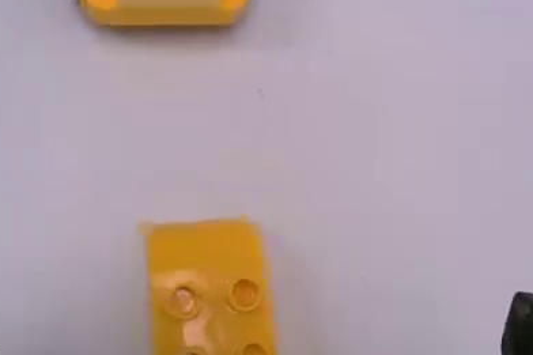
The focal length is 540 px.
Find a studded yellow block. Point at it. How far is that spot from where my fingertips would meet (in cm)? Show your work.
Where the fingertips would meet: pixel (246, 328), depth ≈ 9.5 cm
Studded yellow block: pixel (216, 339), depth ≈ 13.3 cm
Forward = object depth - fingertip depth = 13.3 - 9.5 = 3.8 cm
Right of the fingertips ≈ -0.7 cm
Down from the fingertips ≈ 1.7 cm
Distance = sqrt(forward^2 + right^2 + down^2) = sqrt(3.8^2 + (-0.7)^2 + 1.7^2) = 4.2 cm
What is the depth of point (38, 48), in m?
0.176
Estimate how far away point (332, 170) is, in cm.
18.2
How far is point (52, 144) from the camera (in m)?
0.166
